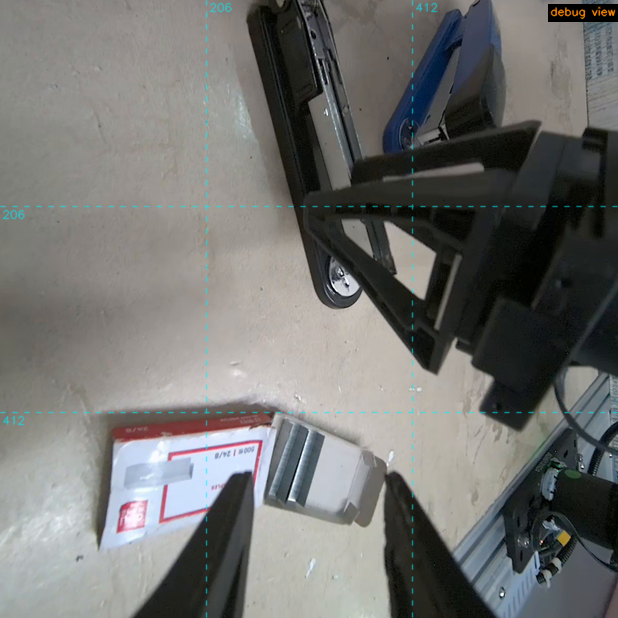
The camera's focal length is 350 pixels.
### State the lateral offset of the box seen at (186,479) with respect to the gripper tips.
0.052 m to the left

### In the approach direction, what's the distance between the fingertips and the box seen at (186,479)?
0.038 m

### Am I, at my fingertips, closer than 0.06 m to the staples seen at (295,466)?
no

